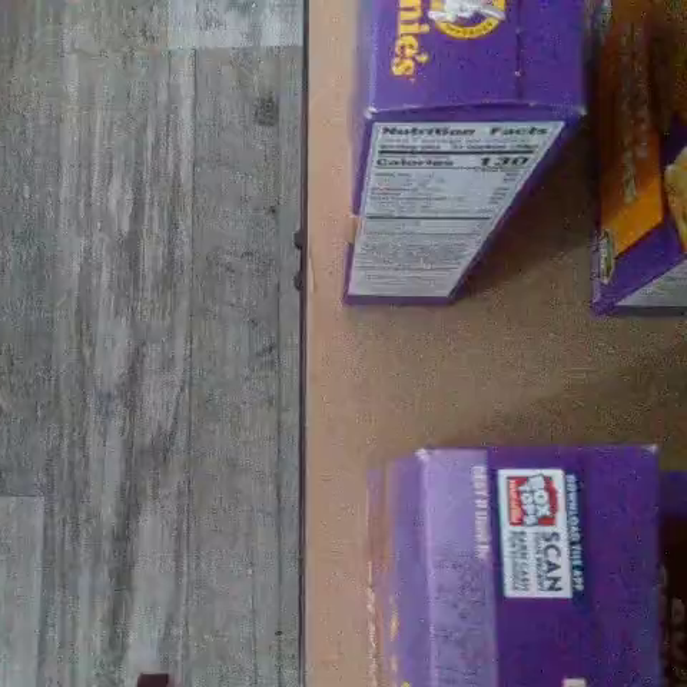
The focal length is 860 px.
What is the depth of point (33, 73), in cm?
49.1
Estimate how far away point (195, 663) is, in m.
0.44
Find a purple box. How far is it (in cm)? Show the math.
Pixel: (468, 96)
Edges: (354, 146), (552, 155)
Apparent size = sqrt((552 - 354)^2 + (155 - 146)^2) = 198 px
Real size: about 4.7 cm
Distance = focal length * real size / apparent size = 860 * 4.7 / 198 = 20.4 cm
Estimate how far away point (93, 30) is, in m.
0.49
